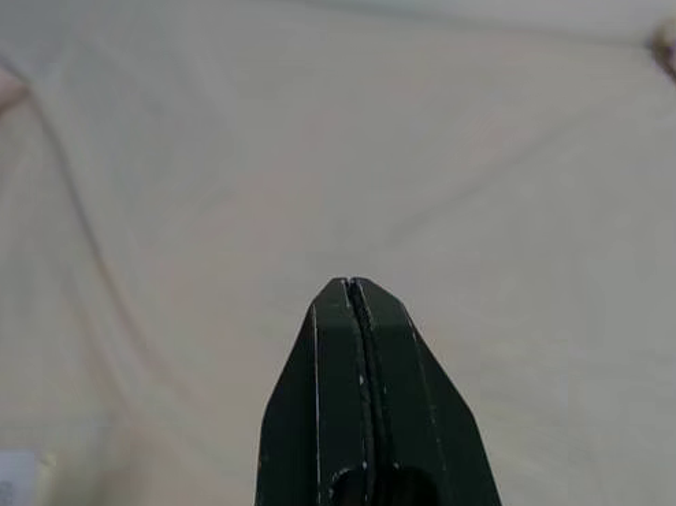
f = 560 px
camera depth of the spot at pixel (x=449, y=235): 55.1cm.
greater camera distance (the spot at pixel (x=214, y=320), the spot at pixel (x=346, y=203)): The spot at pixel (x=346, y=203).
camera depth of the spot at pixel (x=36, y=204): 49.5cm.
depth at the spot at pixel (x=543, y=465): 41.5cm.
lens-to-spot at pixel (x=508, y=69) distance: 80.2cm.
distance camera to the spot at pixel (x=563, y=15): 86.3cm.
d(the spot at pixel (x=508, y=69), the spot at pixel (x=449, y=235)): 37.9cm.
